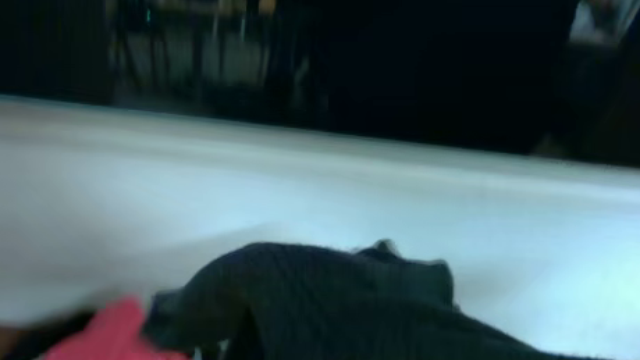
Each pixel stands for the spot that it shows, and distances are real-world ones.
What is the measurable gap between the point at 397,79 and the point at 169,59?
27.6cm

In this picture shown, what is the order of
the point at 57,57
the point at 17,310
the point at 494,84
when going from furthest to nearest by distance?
the point at 17,310
the point at 494,84
the point at 57,57

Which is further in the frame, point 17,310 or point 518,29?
point 17,310

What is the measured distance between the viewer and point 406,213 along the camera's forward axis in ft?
1.951

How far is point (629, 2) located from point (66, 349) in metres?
0.781

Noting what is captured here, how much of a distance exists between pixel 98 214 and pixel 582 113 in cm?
64.4

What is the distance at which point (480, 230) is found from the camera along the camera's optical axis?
61.5 cm

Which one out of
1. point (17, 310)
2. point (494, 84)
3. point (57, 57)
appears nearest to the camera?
point (57, 57)

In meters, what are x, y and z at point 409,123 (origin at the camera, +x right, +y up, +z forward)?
(0.115, 0.074, 0.594)

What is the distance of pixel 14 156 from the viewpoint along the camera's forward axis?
1.715 feet

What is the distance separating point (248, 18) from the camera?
1.636 ft

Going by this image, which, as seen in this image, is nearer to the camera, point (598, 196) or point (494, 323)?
point (598, 196)

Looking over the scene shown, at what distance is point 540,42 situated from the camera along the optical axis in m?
0.545

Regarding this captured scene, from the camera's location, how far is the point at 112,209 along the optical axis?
0.572m

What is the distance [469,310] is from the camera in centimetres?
70.5

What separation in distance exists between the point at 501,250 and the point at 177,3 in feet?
1.714

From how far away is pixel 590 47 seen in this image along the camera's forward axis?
55.3 centimetres

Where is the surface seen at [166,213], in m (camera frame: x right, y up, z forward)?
(-0.201, -0.044, 0.580)

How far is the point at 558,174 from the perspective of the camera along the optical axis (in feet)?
1.917

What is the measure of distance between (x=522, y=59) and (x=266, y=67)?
309mm

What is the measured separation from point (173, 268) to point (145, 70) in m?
0.283

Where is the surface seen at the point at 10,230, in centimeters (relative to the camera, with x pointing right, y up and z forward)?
(-42.3, -6.9, 58.6)

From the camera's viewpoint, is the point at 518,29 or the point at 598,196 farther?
the point at 598,196
